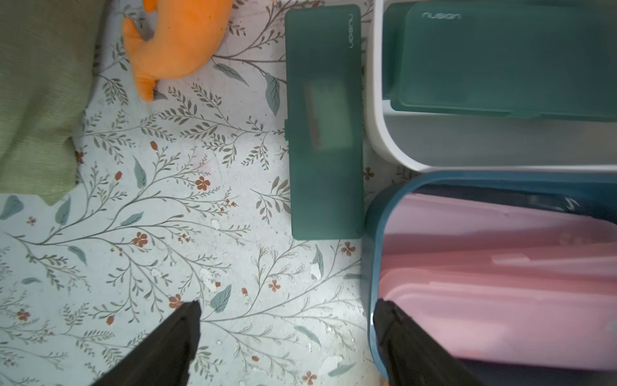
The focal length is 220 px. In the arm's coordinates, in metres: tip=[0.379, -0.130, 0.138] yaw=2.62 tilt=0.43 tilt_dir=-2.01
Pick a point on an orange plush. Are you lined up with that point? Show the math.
Orange plush: pixel (191, 26)
Spot straight below the gripper: (299, 238)
Gap right in the picture ≈ -0.086 m
Gap up in the picture ≈ 0.174 m
Picture right, in the arm's axes = (cos(yaw), sin(yaw)) = (cos(2.62), sin(2.62)) = (-0.867, 0.498)
Picture up, in the arm's axes = (-sin(yaw), cos(yaw)) = (-0.498, -0.867)
Move = gap right × picture right + gap up × picture up = -0.086 × (-0.867, 0.498) + 0.174 × (-0.498, -0.867) = (-0.012, -0.194) m
New position = tip + move = (0.379, -0.130) + (-0.012, -0.194) = (0.367, -0.324) m
Length of the move = √((-0.012)² + (-0.194)²) = 0.194 m
Lined up (within 0.02 m)? 0.194 ≥ 0.02, so no
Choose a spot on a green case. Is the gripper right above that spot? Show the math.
Green case: pixel (322, 31)
Spot straight below the gripper: (299, 238)
Gap right in the picture ≈ 0.022 m
Gap up in the picture ≈ 0.180 m
Picture right, in the arm's axes = (cos(yaw), sin(yaw)) = (cos(2.62), sin(2.62)) = (-0.867, 0.498)
Picture up, in the arm's axes = (-sin(yaw), cos(yaw)) = (-0.498, -0.867)
Move = gap right × picture right + gap up × picture up = 0.022 × (-0.867, 0.498) + 0.180 × (-0.498, -0.867) = (-0.109, -0.145) m
New position = tip + move = (0.379, -0.130) + (-0.109, -0.145) = (0.270, -0.275) m
Length of the move = √((-0.109)² + (-0.145)²) = 0.181 m
Lined up (within 0.02 m)? 0.181 ≥ 0.02, so no
